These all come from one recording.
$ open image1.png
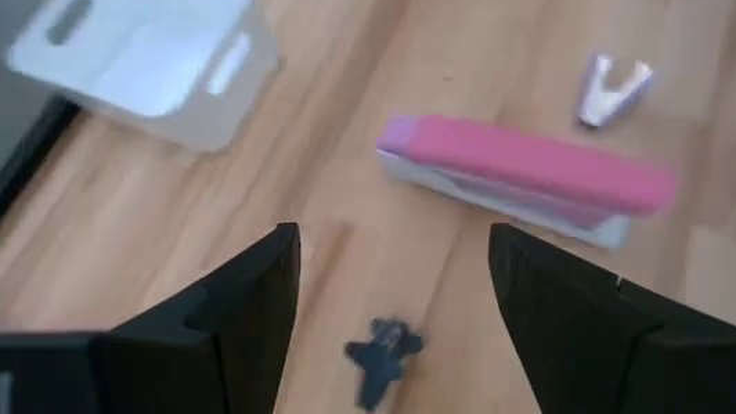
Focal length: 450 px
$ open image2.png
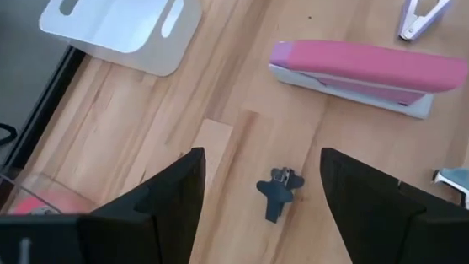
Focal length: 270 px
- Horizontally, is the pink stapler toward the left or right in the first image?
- Right.
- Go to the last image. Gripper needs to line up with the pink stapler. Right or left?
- Right.
